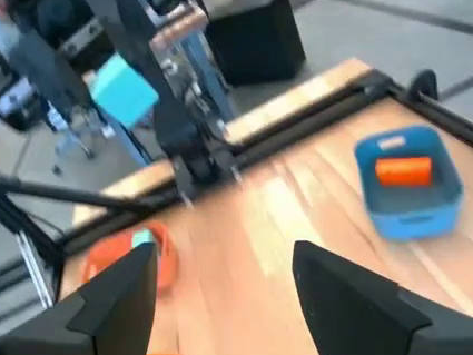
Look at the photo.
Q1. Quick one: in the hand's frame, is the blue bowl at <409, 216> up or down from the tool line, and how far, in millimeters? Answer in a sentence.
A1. In the gripper's own frame, the vertical correction needed to align with the blue bowl at <409, 216> is 110 millimeters down.

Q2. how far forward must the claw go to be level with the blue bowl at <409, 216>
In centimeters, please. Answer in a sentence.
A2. Only counting the approach direction, the blue bowl at <409, 216> is forward of the fingertip plane by 27.6 centimeters.

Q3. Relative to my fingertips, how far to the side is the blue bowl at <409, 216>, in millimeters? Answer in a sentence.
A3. I need to move sideways to line up with the blue bowl at <409, 216>, and the move is 231 millimeters to the right.

